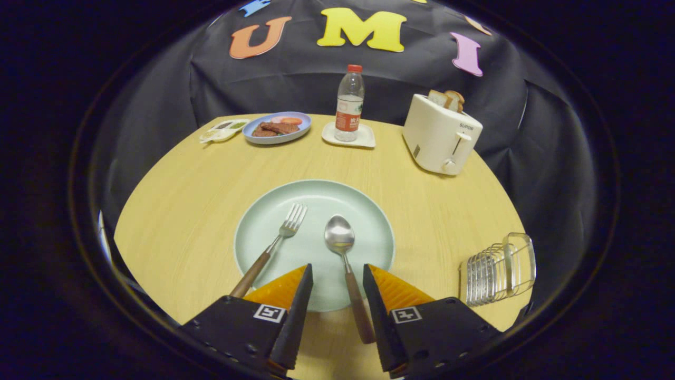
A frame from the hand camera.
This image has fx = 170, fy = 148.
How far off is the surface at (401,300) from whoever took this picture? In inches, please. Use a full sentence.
In this image, the depth of the surface at (401,300) is roughly 3.2 in.
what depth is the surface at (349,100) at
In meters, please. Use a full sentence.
The camera sees the surface at (349,100) at a depth of 0.324 m.
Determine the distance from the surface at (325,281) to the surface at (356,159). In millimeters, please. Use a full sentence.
The surface at (325,281) and the surface at (356,159) are 289 mm apart.
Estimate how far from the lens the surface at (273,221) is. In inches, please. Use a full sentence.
The surface at (273,221) lies at roughly 8.9 in from the camera.
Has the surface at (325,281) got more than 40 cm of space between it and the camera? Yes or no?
no
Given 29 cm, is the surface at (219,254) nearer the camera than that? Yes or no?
yes
